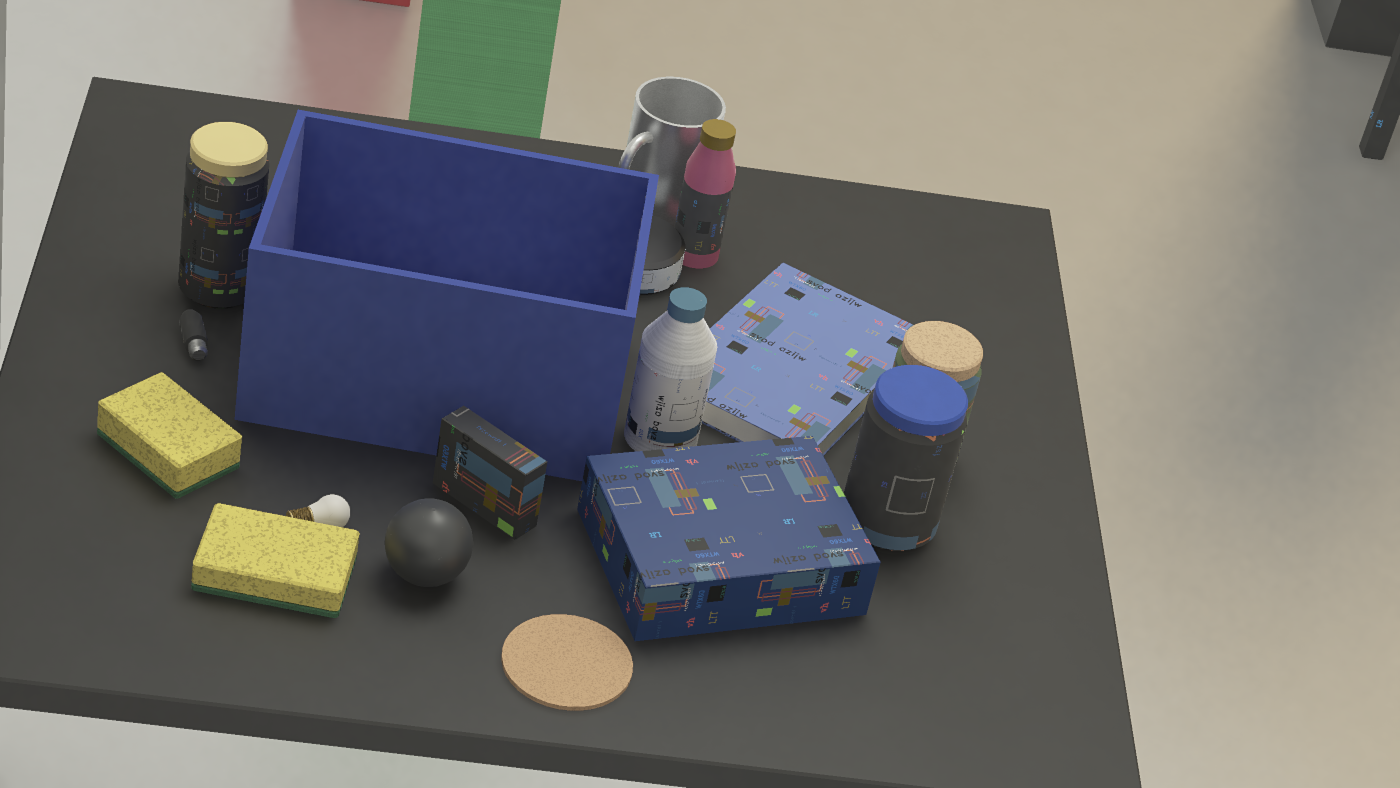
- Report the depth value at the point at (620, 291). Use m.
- about 2.5m
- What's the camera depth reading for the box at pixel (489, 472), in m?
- about 2.3m
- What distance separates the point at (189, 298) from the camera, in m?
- about 2.4m
